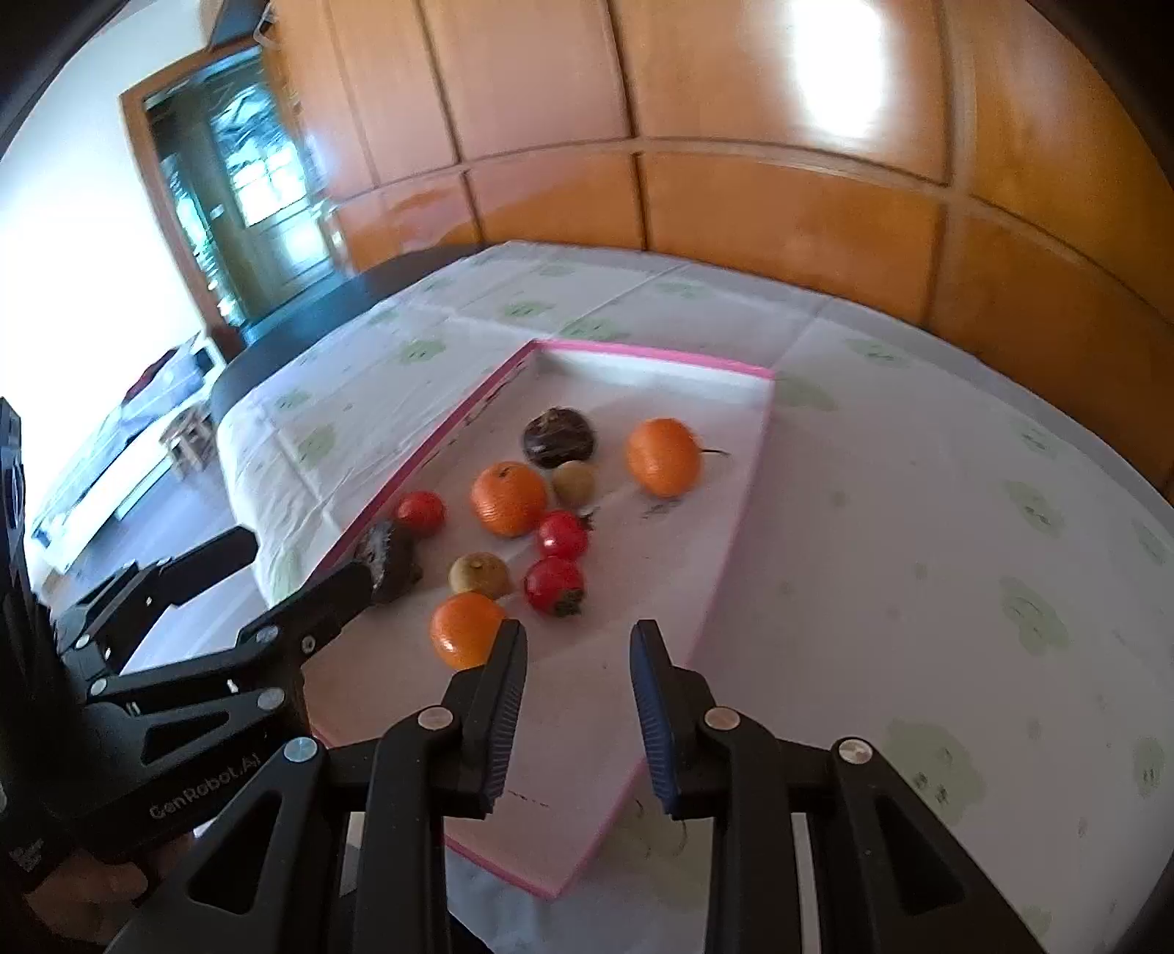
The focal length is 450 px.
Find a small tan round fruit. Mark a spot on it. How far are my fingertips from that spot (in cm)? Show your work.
Where the fingertips would meet: at (582, 636), depth ~ 12.9 cm
Small tan round fruit: at (483, 574), depth ~ 20.2 cm
Forward = object depth - fingertip depth = 20.2 - 12.9 = 7.3 cm
Right of the fingertips ~ -4.5 cm
Down from the fingertips ~ -0.8 cm
Distance = sqrt(forward**2 + right**2 + down**2) = sqrt(7.3**2 + (-4.5)**2 + (-0.8)**2) = 8.6 cm
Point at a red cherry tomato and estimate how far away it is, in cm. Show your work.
Pixel: (560, 531)
Opposite edges: (537, 530), (589, 538)
Span in the image = sqrt((589 - 537)**2 + (538 - 530)**2) = 53 px
True span ~ 2.5 cm
Distance from the camera = focal length * true span / span in the image = 450 * 2.5 / 53 = 21.2 cm
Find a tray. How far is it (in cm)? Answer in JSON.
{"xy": [654, 561], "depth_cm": 22.1}
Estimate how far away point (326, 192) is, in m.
0.97
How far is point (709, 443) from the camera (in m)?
0.27
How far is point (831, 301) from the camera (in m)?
0.38
